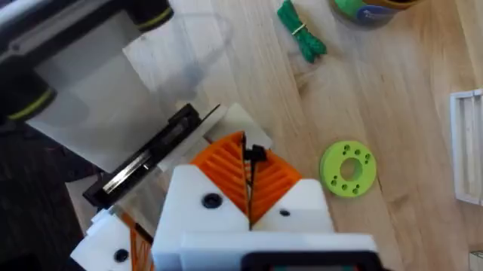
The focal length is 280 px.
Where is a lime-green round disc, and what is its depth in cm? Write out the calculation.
Location: (351, 187)
Edges: (319, 168), (376, 168)
Size in pixels = 376 - 319 = 57 px
Physical size ≈ 9.1 cm
Distance = focal length × physical size / size in pixels = 280 × 9.1 / 57 = 44.7 cm
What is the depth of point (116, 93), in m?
0.15
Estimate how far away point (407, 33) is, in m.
0.46
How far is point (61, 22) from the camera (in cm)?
10.5
